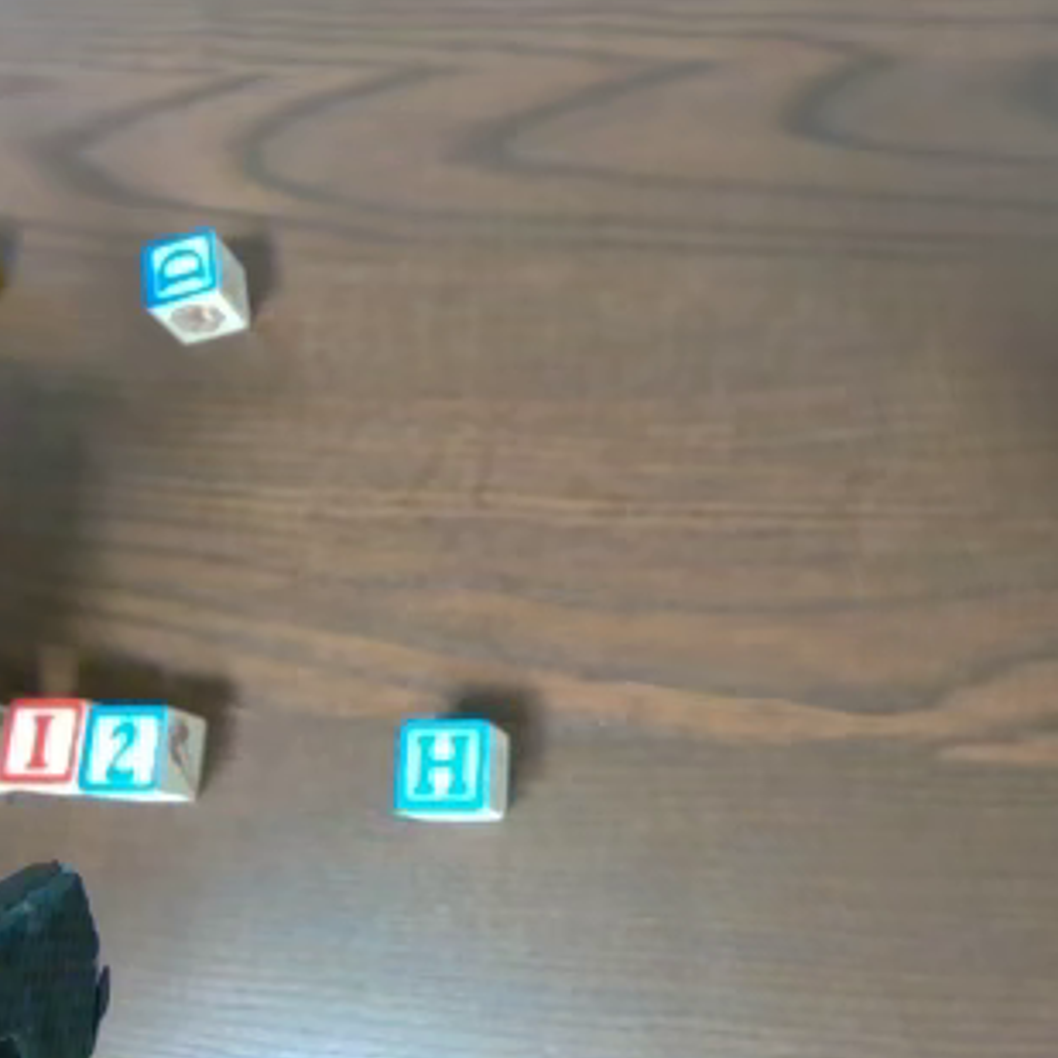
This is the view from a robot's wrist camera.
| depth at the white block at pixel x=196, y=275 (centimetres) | 43.2 |
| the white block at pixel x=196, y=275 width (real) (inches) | 1.4 |
